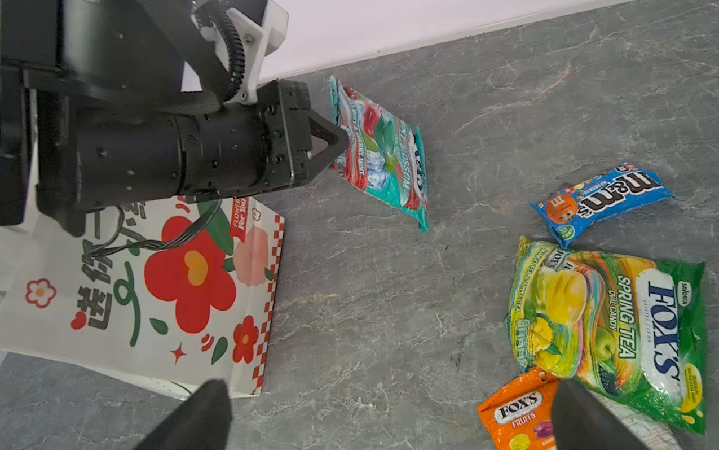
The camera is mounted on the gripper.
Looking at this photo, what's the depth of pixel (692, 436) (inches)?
11.1in
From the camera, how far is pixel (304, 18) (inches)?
25.8in
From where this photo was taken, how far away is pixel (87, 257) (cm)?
30.2cm
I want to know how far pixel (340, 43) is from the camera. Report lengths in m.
0.685m
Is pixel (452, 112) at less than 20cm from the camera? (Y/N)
N
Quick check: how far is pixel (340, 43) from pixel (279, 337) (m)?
0.492m
